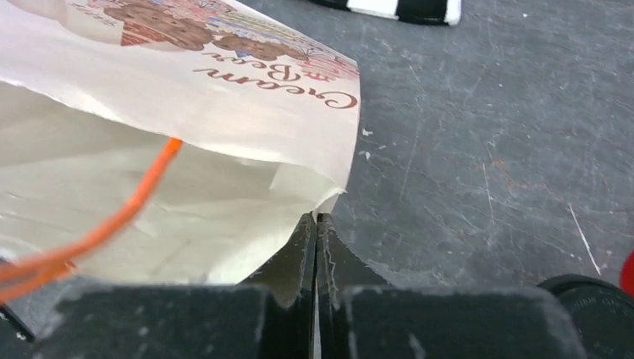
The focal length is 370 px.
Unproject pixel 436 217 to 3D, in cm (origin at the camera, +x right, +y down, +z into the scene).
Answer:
(11.6, 3.7, 35.5)

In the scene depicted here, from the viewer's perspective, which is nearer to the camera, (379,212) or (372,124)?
(379,212)

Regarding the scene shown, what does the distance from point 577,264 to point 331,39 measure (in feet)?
1.11

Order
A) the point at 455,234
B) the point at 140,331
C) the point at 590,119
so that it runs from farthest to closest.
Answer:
the point at 590,119 → the point at 455,234 → the point at 140,331

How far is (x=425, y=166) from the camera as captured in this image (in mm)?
369

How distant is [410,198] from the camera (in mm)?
361

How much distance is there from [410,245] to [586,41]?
30.5 centimetres

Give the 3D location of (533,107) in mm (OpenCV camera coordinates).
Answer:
(229, -77, 381)

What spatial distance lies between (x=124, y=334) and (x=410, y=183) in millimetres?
351

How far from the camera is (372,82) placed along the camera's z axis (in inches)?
15.62

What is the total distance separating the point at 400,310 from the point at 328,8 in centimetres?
44.6

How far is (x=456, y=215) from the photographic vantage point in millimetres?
355

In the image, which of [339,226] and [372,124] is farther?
[372,124]

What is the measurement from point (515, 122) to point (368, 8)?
204 millimetres

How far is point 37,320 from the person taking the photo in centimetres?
34.5

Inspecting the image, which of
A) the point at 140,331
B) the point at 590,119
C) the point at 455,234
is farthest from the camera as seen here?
the point at 590,119

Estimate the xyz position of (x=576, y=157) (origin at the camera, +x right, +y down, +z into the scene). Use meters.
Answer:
(0.263, -0.023, 0.365)

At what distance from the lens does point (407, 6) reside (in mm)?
410

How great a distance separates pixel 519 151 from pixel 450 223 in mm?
107

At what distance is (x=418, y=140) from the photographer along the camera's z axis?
37.7 centimetres

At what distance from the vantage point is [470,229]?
35.1cm

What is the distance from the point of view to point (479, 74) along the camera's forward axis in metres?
0.39
